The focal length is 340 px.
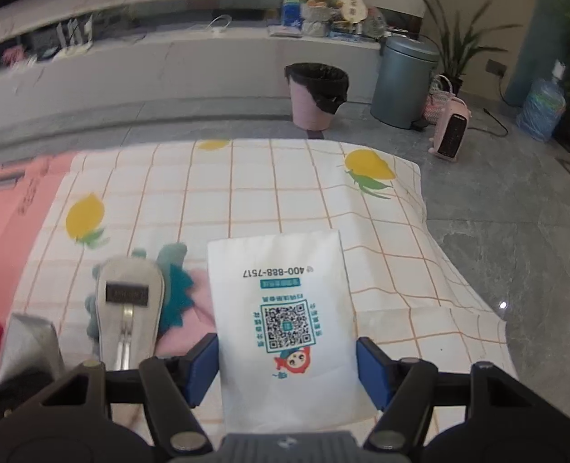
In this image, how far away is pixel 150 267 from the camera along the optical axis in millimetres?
226

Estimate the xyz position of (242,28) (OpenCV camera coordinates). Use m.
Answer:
(-0.202, -0.975, 1.409)

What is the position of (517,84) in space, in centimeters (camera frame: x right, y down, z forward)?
(154.1, -103.0, 172.7)

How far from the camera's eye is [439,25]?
140.5 cm

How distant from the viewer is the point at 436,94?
4.536 feet

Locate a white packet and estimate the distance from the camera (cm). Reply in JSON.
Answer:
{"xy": [285, 315], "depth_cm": 13.5}

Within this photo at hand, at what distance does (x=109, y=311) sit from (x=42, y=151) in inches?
53.59

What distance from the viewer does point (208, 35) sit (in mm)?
1310

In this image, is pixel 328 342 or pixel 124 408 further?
pixel 124 408

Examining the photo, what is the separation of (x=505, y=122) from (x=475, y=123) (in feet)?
1.27

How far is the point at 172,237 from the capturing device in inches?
12.07

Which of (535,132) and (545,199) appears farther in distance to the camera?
(535,132)

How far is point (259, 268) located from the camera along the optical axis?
145 mm

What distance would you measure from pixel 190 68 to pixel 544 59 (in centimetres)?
218.0

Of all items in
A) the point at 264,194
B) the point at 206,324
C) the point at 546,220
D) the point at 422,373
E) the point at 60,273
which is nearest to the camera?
the point at 422,373

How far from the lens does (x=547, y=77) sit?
1623 mm

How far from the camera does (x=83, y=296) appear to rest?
0.25m

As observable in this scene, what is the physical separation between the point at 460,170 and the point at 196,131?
3.446 feet
